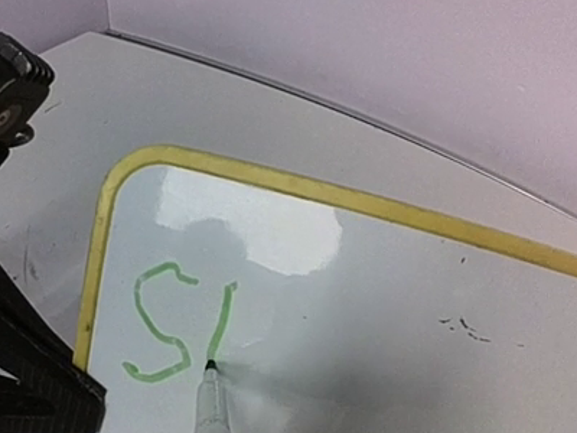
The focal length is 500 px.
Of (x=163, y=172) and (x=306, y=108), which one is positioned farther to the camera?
(x=306, y=108)

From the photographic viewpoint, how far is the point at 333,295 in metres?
0.137

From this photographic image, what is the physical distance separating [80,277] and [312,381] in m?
0.265

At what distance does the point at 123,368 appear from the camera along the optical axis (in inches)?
5.89

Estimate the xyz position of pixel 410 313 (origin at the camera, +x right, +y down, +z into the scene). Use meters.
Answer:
(0.034, 0.026, 0.134)

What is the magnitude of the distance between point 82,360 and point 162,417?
0.033 m

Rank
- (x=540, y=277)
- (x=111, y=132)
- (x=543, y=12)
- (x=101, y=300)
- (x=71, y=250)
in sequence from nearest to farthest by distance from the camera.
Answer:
(x=540, y=277)
(x=101, y=300)
(x=71, y=250)
(x=543, y=12)
(x=111, y=132)

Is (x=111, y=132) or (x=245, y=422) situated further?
(x=111, y=132)

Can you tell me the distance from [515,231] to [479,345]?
351 mm

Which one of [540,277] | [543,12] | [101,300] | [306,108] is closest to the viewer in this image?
[540,277]

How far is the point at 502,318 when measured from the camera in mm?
130

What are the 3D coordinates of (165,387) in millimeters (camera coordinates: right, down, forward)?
(-38, 54, 148)

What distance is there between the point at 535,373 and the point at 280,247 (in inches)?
3.32

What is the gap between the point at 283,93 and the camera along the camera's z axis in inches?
22.99

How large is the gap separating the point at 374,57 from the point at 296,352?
1.555 ft

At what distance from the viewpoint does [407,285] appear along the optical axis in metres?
0.133

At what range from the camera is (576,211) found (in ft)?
1.649

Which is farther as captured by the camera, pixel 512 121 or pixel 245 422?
pixel 512 121

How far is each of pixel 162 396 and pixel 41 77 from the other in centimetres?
11.0

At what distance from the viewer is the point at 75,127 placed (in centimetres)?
49.7

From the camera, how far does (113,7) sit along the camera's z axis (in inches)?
28.55

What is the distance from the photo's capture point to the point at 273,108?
0.555 m

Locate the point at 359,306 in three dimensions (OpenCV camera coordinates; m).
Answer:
(0.020, 0.025, 0.136)
